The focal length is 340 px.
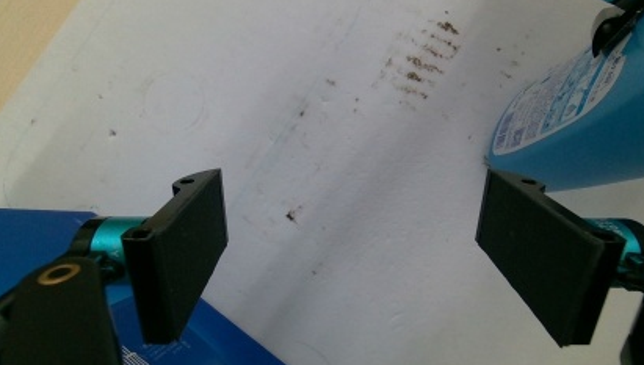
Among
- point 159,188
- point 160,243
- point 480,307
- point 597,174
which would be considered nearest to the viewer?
point 160,243

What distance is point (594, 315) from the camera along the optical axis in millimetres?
70

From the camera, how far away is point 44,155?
0.270m

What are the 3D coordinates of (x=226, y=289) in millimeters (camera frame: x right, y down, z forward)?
(-70, 77, 247)

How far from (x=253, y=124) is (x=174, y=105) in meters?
0.065

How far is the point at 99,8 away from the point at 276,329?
11.53 inches

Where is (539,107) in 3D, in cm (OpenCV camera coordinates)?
(11.9, -4.1, 18.4)

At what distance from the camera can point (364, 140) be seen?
0.817 feet

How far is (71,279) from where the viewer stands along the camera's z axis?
62 millimetres

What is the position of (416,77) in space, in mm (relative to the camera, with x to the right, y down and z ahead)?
(69, -78, 250)

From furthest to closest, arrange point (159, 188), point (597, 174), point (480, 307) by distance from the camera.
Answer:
1. point (159, 188)
2. point (480, 307)
3. point (597, 174)

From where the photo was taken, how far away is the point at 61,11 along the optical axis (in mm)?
285

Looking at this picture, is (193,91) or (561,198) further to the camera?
(193,91)

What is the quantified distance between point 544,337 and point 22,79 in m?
0.445

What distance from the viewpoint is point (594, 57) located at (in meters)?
0.151

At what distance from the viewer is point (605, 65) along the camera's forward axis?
5.46 inches

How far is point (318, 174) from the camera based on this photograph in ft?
0.818

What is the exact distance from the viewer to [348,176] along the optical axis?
0.248 m

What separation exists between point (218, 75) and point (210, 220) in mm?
196

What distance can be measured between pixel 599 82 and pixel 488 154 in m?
0.103

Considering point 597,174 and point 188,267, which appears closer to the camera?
point 188,267

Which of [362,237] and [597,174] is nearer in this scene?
[597,174]

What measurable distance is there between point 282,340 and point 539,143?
8.00 inches
